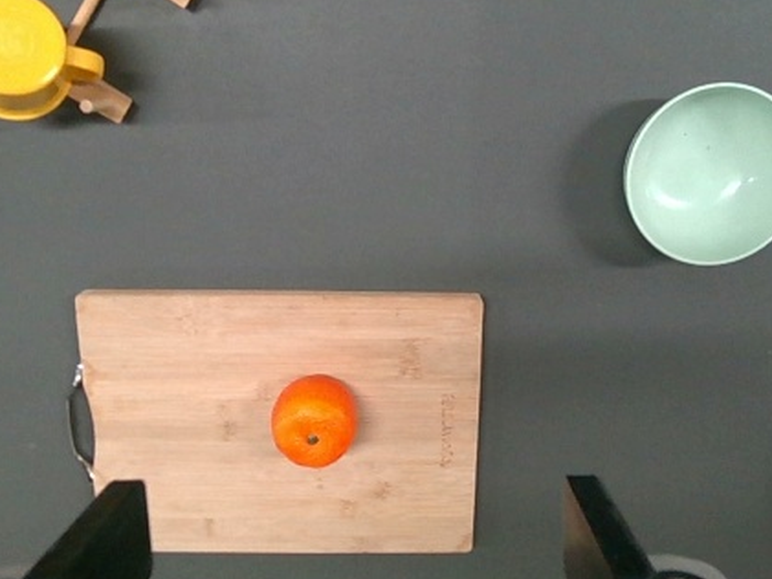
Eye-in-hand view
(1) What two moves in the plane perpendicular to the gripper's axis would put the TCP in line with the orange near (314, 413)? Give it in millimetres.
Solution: left 58 millimetres; down 92 millimetres
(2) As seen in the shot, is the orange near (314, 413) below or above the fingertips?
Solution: above
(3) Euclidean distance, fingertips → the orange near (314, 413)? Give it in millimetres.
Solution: approx. 387 millimetres
